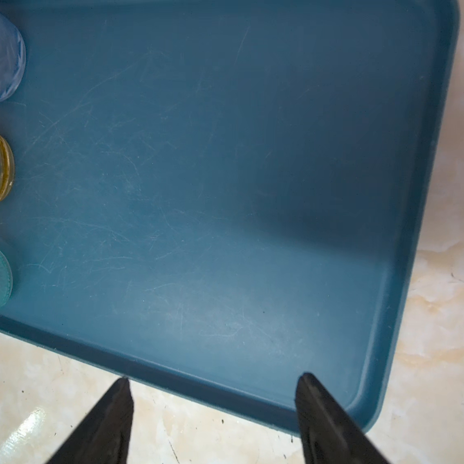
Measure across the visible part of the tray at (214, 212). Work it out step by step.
Physical size ≈ 30.6 cm
Edges: (13, 148), (420, 225)
Size in pixels = √((420 − 13)² + (225 − 148)²) = 414 px
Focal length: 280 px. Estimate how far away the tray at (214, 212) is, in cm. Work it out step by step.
Depth = focal length × physical size / size in pixels = 280 × 30.6 / 414 = 20.7 cm
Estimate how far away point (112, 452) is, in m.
0.079
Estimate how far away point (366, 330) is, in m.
0.172
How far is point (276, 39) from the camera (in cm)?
17.6
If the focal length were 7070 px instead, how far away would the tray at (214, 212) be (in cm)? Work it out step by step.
Depth = focal length × physical size / size in pixels = 7070 × 30.6 / 414 = 522.6 cm
